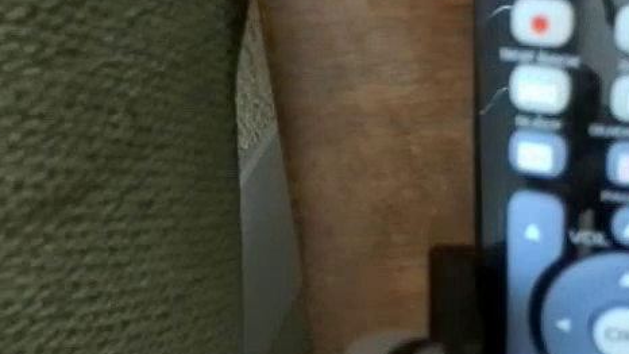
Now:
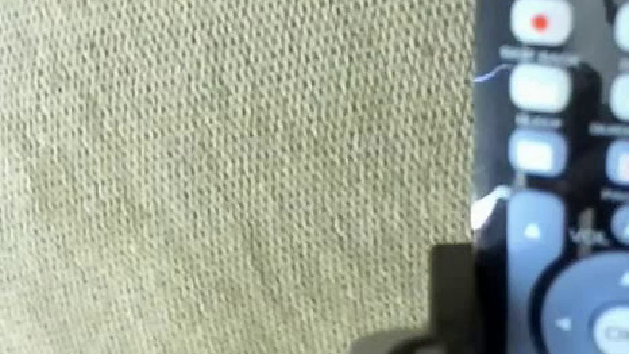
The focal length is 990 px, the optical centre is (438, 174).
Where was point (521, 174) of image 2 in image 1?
moved
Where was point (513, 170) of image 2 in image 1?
moved
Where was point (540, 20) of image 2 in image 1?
moved
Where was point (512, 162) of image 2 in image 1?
moved
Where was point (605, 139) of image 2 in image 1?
moved
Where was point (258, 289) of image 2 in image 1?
out of view
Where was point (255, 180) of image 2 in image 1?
out of view
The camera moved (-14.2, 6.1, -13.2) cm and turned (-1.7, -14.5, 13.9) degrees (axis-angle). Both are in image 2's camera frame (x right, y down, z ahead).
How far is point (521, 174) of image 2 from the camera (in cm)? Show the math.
In image 1: it moved, so can't triangulate
Estimated depth: about 14.3 cm
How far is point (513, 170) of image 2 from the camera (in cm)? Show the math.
In image 1: it moved, so can't triangulate
Estimated depth: about 14.3 cm
